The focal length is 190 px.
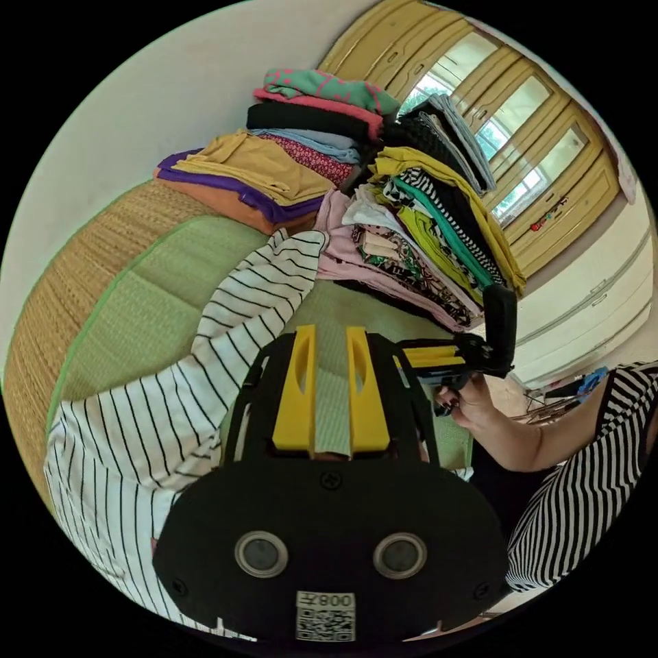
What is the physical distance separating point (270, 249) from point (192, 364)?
0.26 m

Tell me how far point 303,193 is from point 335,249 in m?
0.18

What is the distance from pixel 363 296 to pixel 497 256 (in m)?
0.33

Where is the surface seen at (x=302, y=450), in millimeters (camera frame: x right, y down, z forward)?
(-11, 41, 62)

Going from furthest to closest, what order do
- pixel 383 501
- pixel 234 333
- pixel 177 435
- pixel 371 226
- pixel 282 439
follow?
pixel 371 226, pixel 234 333, pixel 177 435, pixel 282 439, pixel 383 501

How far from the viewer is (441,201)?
28.4 cm

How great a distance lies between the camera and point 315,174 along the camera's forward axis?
0.51 metres

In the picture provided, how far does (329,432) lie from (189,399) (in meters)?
0.21

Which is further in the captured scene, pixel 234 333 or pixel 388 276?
pixel 388 276

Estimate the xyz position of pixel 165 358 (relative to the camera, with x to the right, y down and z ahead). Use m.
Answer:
(-0.245, 0.031, 0.218)

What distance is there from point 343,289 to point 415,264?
0.17m

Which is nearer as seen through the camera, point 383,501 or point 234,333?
point 383,501

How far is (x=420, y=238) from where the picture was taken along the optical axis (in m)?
0.34

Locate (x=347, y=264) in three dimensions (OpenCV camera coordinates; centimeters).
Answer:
(3.3, -15.9, 40.9)

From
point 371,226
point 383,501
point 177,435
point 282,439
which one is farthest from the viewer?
point 371,226

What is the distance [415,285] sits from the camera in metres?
0.44

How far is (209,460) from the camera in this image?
0.18 m

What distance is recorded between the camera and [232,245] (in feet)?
1.13

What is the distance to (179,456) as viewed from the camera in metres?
0.17

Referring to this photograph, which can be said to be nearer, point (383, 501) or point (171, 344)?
point (383, 501)

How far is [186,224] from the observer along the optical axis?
316mm

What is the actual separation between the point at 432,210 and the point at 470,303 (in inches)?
10.52

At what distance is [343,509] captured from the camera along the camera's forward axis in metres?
0.04
